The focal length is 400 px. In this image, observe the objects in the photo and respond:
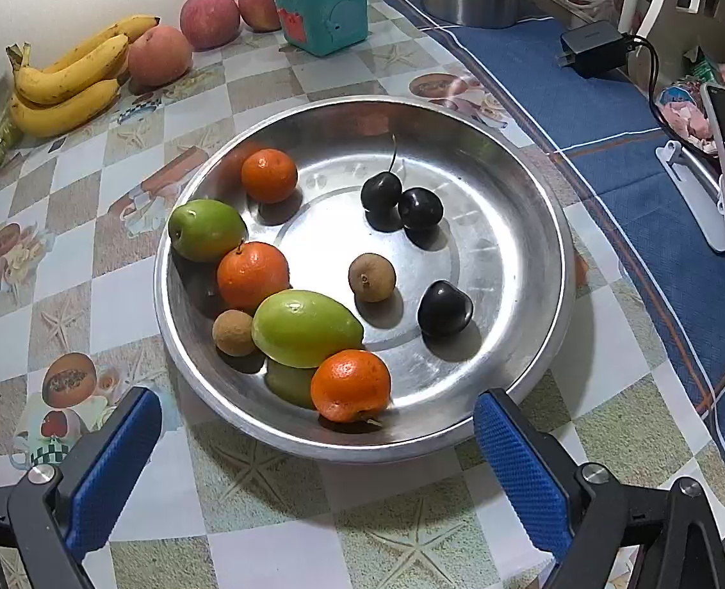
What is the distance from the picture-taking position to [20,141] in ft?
1.127

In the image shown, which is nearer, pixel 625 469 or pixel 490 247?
pixel 625 469

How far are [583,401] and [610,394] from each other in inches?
0.75

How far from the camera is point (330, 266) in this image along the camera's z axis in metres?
0.231

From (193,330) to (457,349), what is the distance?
140 mm

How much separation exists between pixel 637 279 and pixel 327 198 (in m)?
0.218

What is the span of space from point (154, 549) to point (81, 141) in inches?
15.12

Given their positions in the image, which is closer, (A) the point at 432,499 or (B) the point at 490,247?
(A) the point at 432,499

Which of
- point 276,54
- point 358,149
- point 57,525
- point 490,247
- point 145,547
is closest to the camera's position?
point 57,525

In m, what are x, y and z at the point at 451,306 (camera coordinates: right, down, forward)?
(0.045, 0.006, 0.192)

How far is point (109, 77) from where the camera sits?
1.075 ft

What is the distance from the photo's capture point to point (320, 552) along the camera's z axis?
158 millimetres

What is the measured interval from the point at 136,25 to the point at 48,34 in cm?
16.7

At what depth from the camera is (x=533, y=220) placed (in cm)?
21.3

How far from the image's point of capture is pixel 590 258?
22.3cm

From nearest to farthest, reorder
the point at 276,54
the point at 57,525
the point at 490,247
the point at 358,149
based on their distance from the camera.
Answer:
the point at 57,525
the point at 490,247
the point at 358,149
the point at 276,54

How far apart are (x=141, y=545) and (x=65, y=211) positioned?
28.2 centimetres

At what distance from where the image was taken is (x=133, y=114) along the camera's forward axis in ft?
1.047

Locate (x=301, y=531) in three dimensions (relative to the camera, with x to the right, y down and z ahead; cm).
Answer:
(-2.6, 11.5, 16.4)

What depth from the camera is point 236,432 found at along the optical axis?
7.40 inches

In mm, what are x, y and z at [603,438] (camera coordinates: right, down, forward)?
(133, 77, 174)

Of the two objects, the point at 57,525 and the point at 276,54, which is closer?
the point at 57,525

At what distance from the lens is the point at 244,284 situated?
19.3 centimetres
